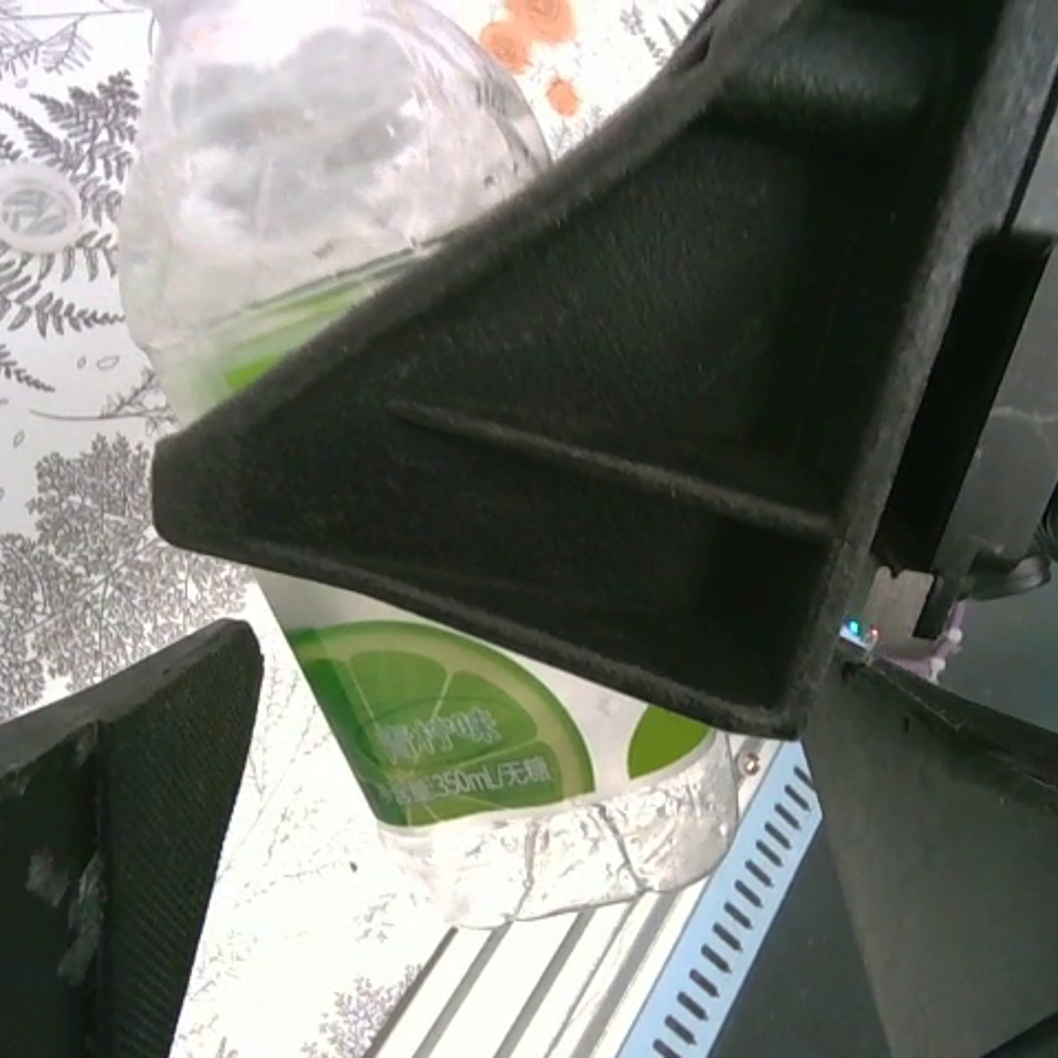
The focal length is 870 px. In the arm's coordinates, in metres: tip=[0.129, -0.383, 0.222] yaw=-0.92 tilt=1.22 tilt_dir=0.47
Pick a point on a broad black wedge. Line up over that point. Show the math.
Broad black wedge: at (657, 397)
Going straight down, the gripper lands at: (521, 639)
Offset right in the picture: about -0.015 m (measured in the arm's xy plane; from this camera angle, the point appears right of the landing spot)
Offset up in the picture: about 0.013 m
Picture right, in the arm's axes = (cos(yaw), sin(yaw)) = (cos(-0.92), sin(-0.92)) = (0.606, -0.796)
Picture up, in the arm's axes = (-sin(yaw), cos(yaw)) = (0.796, 0.606)
Move = offset right * picture right + offset up * picture up = -0.015 * (0.606, -0.796) + 0.013 * (0.796, 0.606) = (0.001, 0.020) m
Target = tip + move = (0.129, -0.383) + (0.001, 0.020) = (0.130, -0.363) m
Length of the move = sqrt(0.001^2 + 0.020^2) = 0.02002 m
Lined up before moving (within 0.02 m)? 0.02002 >= 0.02, so no
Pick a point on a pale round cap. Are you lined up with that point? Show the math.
Pale round cap: at (38, 206)
Going straight down, the gripper lands at: (521, 639)
Offset right in the picture: about -0.114 m
Offset up in the picture: about 0.194 m
Picture right, in the arm's axes = (cos(yaw), sin(yaw)) = (cos(-0.92), sin(-0.92)) = (0.606, -0.796)
Picture up, in the arm's axes = (-sin(yaw), cos(yaw)) = (0.796, 0.606)
Move = offset right * picture right + offset up * picture up = -0.114 * (0.606, -0.796) + 0.194 * (0.796, 0.606) = (0.085, 0.208) m
Target = tip + move = (0.129, -0.383) + (0.085, 0.208) = (0.214, -0.175) m
Length of the move = sqrt(0.085^2 + 0.208^2) = 0.225 m
Lined up (within 0.02 m)? 0.225 >= 0.02, so no
